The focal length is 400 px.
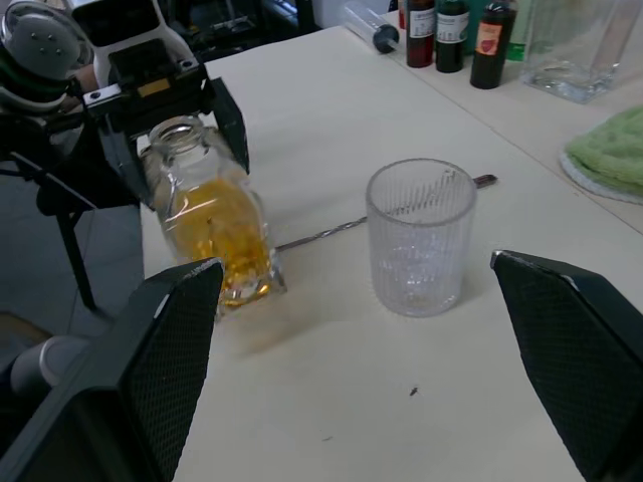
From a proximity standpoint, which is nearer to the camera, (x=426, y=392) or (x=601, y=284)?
(x=601, y=284)

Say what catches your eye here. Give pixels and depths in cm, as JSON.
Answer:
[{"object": "bottle", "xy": [207, 221], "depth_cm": 23.6}]

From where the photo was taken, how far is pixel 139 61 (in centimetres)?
24.4

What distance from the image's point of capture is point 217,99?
0.27 m

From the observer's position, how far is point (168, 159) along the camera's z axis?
0.24 m

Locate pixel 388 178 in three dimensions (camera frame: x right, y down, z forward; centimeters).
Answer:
(4.5, -4.1, 26.8)

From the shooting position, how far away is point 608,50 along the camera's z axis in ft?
1.42

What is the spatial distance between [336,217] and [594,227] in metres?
0.22

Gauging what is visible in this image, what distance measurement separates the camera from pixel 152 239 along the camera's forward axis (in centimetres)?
36.8

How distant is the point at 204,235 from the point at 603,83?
0.49m

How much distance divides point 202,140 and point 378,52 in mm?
479

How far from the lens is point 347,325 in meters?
0.29

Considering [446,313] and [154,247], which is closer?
[446,313]

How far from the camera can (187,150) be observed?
0.24 metres

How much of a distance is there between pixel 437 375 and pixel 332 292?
0.10 metres

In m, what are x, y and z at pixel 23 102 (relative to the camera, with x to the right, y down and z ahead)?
(-0.234, -0.107, 0.303)

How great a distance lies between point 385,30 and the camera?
59.3cm

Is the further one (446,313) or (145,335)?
(446,313)
